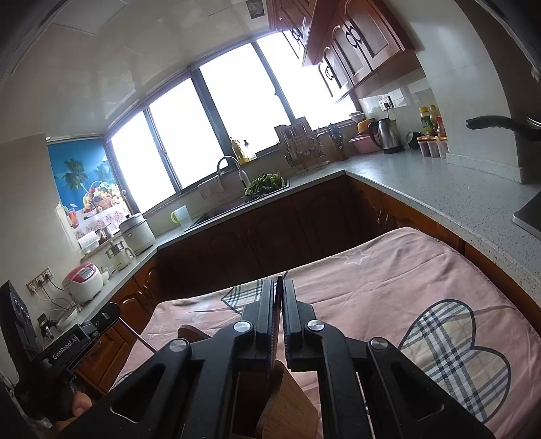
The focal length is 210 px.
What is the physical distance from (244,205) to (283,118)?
1004mm

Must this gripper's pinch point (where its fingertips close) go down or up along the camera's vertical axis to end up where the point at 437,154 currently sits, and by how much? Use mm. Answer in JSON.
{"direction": "up", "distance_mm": 378}

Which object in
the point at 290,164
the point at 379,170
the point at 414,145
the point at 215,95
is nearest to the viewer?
the point at 379,170

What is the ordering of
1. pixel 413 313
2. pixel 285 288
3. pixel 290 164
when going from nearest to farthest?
pixel 285 288, pixel 413 313, pixel 290 164

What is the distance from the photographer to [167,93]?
1631mm

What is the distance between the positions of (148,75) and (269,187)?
1.642 m

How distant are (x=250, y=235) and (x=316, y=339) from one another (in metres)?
1.263

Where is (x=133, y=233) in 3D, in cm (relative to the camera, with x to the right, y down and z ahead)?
(-114.6, 1.0, 141.3)

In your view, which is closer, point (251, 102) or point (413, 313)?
point (413, 313)

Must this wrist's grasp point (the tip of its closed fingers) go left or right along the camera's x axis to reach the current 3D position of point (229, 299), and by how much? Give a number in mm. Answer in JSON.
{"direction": "left", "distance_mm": 116}

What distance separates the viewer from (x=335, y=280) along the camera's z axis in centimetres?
41.1

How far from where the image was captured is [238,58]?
4.910 ft

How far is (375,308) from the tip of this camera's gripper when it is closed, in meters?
0.251

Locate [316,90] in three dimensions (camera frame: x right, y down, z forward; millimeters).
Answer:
(392, -1321, 1589)

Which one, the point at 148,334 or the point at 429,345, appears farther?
the point at 148,334

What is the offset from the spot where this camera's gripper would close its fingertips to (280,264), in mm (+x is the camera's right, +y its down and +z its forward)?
(39, 185, 1260)

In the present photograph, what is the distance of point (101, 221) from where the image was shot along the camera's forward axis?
60.92 inches

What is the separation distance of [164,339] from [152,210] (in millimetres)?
1938

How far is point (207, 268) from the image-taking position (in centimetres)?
143.0

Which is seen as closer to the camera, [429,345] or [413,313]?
[429,345]

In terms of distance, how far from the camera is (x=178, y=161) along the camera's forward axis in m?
1.912

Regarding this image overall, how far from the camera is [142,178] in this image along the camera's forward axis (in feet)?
6.492

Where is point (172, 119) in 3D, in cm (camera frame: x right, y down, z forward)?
(-106.6, -116.6, 174.5)

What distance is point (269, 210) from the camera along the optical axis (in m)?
1.253

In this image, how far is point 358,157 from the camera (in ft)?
4.398

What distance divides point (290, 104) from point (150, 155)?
5.138 ft

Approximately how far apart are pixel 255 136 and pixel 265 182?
65.4 centimetres
